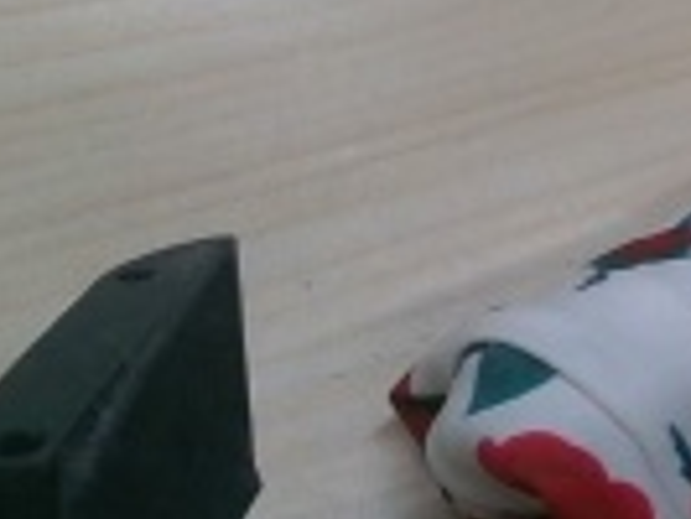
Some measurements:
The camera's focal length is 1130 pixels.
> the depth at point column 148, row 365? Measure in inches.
Depth: 3.3 inches.
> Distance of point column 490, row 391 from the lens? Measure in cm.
About 11.7 centimeters.
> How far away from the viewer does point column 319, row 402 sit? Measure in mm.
150 millimeters.
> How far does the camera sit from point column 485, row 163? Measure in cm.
Approximately 17.2 centimeters.
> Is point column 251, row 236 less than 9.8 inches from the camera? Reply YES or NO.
YES
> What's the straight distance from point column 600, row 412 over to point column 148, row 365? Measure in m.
roughly 0.051 meters
